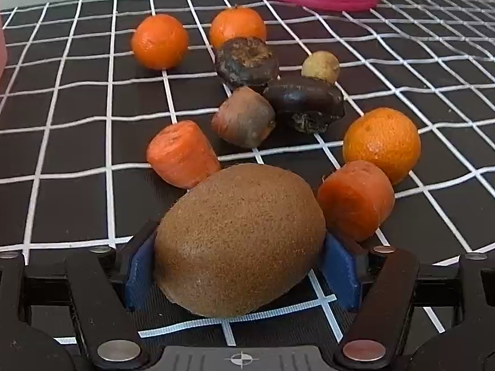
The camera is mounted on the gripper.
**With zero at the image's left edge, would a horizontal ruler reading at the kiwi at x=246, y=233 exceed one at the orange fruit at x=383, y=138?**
no

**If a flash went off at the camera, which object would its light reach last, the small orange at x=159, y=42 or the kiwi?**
the small orange

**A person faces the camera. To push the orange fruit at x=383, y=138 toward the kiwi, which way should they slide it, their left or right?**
right

